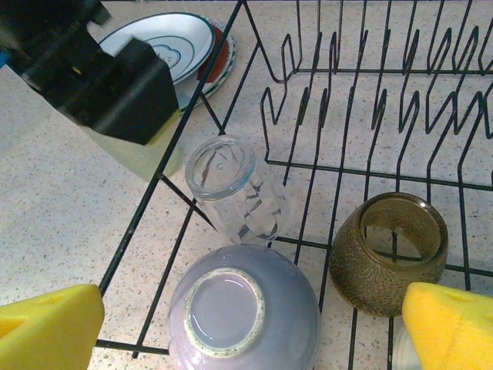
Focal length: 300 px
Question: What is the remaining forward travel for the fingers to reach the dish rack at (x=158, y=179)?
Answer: About 12.5 cm

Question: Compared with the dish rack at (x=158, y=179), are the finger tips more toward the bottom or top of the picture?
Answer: Bottom

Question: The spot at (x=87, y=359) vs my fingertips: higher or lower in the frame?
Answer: Lower

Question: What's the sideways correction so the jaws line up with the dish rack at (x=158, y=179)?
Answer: Left by 6.5 cm

